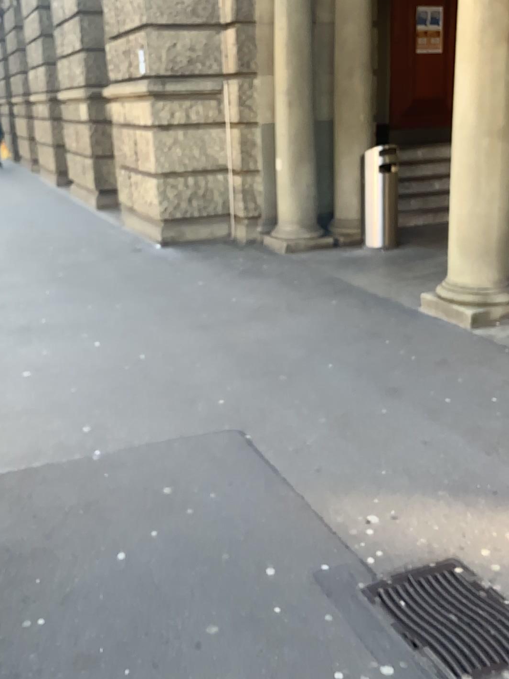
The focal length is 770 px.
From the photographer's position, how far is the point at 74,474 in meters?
3.42

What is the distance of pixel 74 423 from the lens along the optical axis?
3929mm

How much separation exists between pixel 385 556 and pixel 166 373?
6.83ft

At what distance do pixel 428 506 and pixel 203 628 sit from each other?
1.11 meters

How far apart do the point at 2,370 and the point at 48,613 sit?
2377 mm

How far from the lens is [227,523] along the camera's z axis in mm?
3033

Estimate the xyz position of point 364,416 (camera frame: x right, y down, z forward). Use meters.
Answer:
(0.56, 0.39, 3.94)

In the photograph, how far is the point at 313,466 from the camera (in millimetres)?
3473

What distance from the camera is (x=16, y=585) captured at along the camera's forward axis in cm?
266

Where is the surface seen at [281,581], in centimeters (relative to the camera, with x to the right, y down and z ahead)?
(9, 83, 270)

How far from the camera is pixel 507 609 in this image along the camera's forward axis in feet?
8.36

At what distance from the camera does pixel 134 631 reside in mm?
2442

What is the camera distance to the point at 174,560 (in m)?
2.80

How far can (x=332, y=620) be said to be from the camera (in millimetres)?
2505

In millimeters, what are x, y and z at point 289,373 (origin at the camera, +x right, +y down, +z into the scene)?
(202, 200, 4543)
